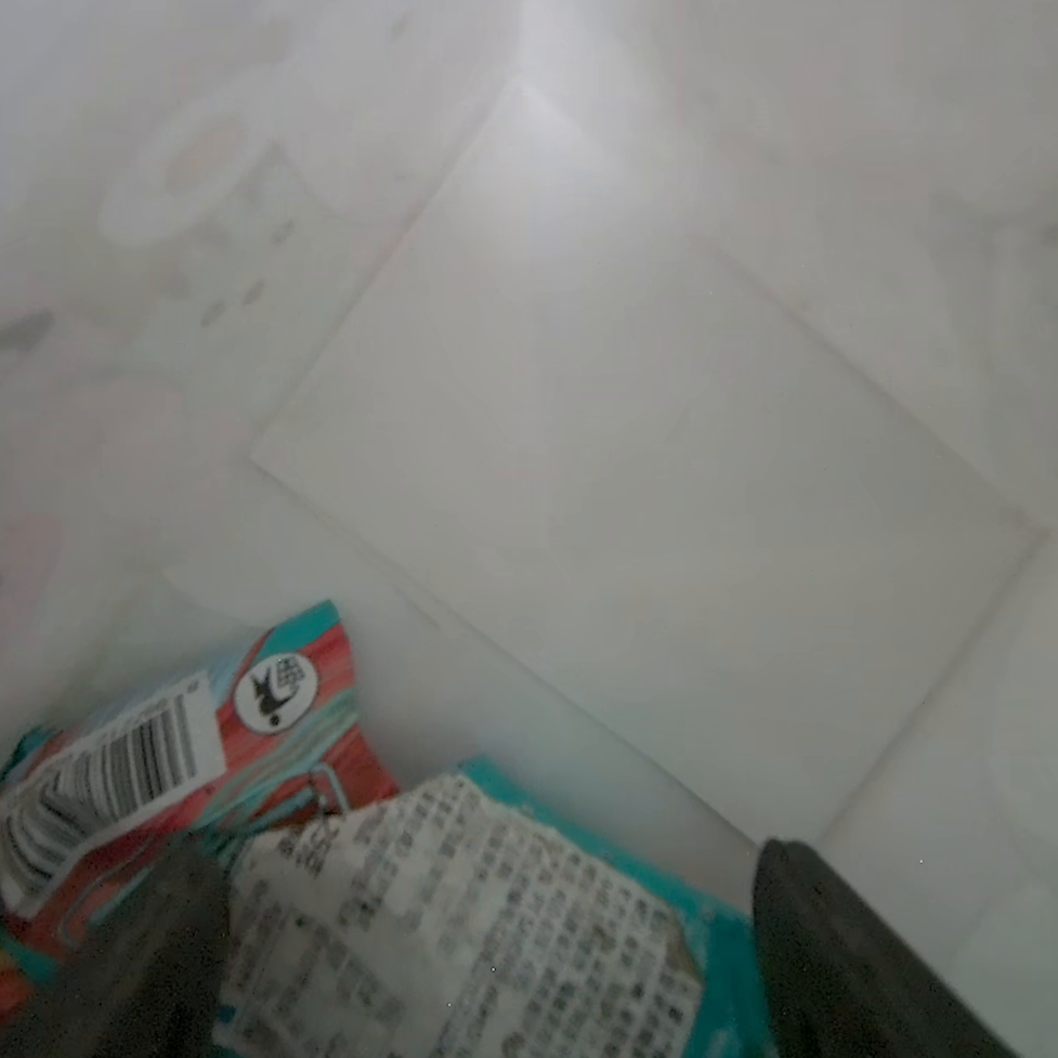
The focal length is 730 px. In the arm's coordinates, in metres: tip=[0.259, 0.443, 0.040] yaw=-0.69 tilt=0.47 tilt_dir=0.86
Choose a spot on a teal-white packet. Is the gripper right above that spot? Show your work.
Teal-white packet: at (485, 945)
Spot straight below the gripper: (496, 881)
Error right in the picture: about -0.002 m
Error up in the picture: about -0.004 m
Picture right, in the arm's axes = (cos(yaw), sin(yaw)) = (cos(-0.69), sin(-0.69)) = (0.771, -0.637)
Picture up, in the arm's axes = (-sin(yaw), cos(yaw)) = (0.637, 0.771)
Move = error right * picture right + error up * picture up = -0.002 * (0.771, -0.637) + (-0.004) * (0.637, 0.771) = (-0.004, -0.002) m
Target = tip + move = (0.259, 0.443) + (-0.004, -0.002) = (0.255, 0.441) m
Distance to move = sqrt((-0.004)^2 + (-0.002)^2) = 0.004 m
Lined up (within 0.02 m)? 0.004 < 0.02, so yes
